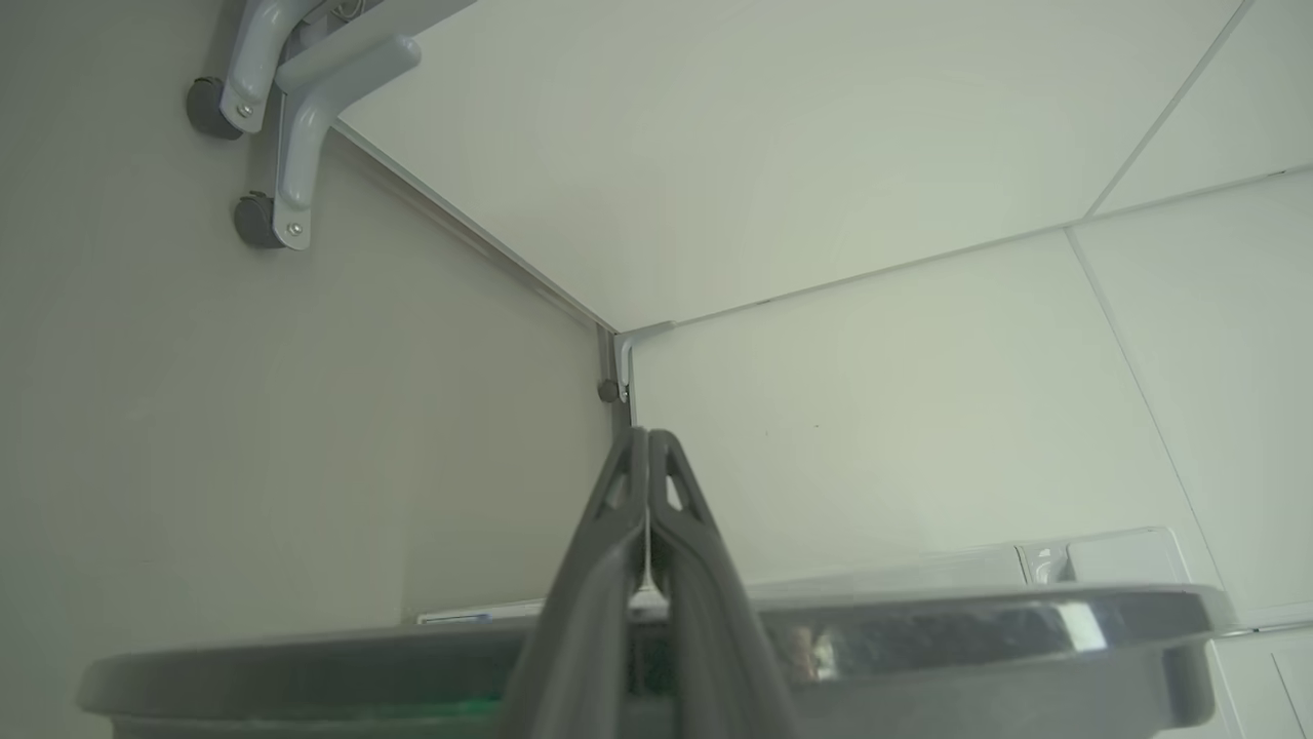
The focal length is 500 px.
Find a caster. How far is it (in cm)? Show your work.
Position in the image: (207, 119)
Edge pixels: (197, 79), (220, 138)
Size in the image = √((220 − 197)² + (138 − 79)²) = 63 px
Physical size ≈ 6.0 cm
Depth = focal length × physical size / size in the image = 500 × 6.0 / 63 = 47.6 cm
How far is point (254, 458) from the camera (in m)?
0.490
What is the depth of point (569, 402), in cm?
110.0
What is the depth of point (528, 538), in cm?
86.0
